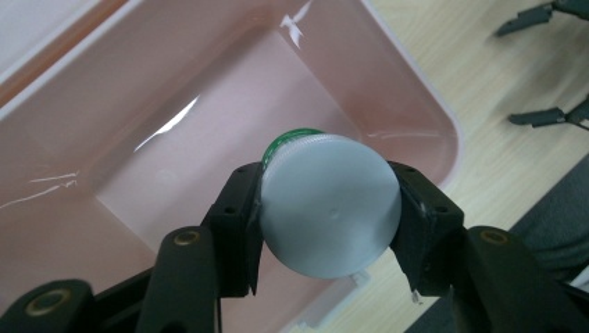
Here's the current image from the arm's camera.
Prompt: hey, quick one: if someone slid the round white-capped container at [327, 204] over to the open pink bin at [172, 117], would it be getting closer to the camera or farther from it?
Response: farther

Prompt: Is the round white-capped container at [327, 204] narrow enough for gripper fingers that max out at 3 inches? Yes or no?
Response: Yes

Prompt: To get the round white-capped container at [327, 204] over to the open pink bin at [172, 117], would it have to go right or left in the image?
Response: left

Prompt: With the open pink bin at [172, 117] as the fixed target, is the round white-capped container at [327, 204] moved down or up in the image?
Response: up

